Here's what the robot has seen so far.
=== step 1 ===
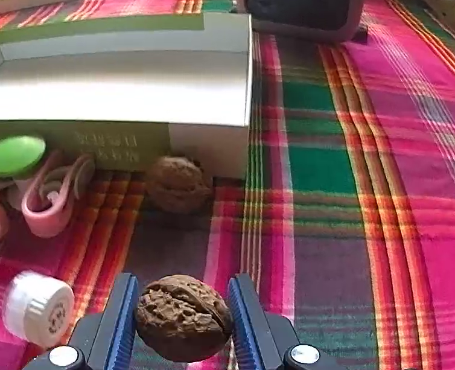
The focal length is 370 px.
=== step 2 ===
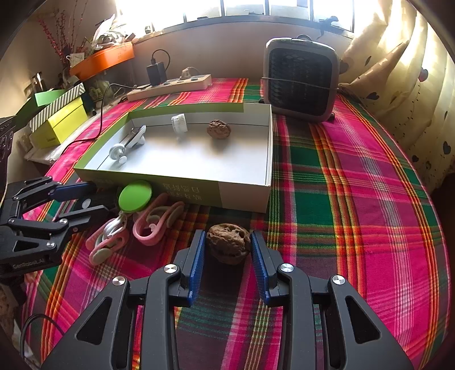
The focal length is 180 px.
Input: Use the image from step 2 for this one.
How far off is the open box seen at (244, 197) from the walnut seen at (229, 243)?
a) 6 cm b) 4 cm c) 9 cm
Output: b
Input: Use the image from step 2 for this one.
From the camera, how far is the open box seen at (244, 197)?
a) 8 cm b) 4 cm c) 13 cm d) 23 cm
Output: c
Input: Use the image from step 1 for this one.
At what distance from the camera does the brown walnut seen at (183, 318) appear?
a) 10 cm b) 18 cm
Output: a
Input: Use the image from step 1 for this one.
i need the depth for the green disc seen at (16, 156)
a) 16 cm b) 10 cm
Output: a
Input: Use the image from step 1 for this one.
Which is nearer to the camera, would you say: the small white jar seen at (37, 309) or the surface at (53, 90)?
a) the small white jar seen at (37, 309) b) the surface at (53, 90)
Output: a
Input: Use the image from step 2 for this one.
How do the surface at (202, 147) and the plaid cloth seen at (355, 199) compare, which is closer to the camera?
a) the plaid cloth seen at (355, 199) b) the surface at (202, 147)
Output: a
